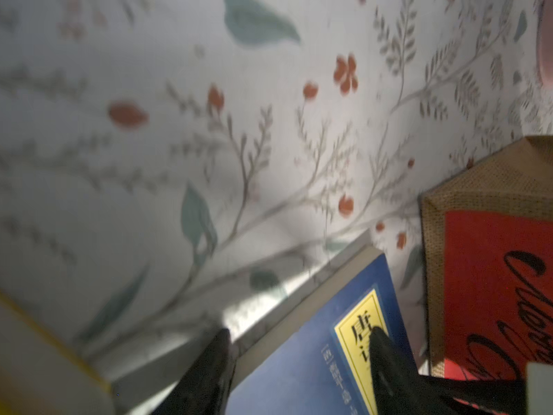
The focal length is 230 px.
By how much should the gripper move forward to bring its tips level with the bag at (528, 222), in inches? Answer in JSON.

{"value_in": 1.7}

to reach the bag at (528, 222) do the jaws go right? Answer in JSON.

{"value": true}

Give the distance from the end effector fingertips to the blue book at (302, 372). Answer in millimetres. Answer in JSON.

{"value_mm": 26}

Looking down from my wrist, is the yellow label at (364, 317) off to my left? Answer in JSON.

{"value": false}

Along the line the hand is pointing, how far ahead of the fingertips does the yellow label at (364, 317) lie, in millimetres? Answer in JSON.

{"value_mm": 25}

